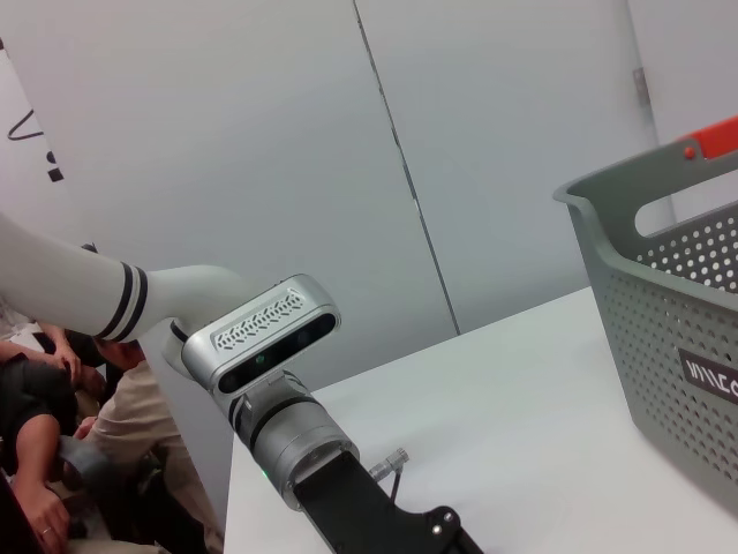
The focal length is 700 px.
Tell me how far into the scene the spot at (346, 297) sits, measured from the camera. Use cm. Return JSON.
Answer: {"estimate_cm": 89.8}
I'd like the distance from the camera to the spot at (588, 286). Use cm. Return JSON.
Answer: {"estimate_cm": 84.9}
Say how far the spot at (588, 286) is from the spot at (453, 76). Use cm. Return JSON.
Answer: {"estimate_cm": 30.0}
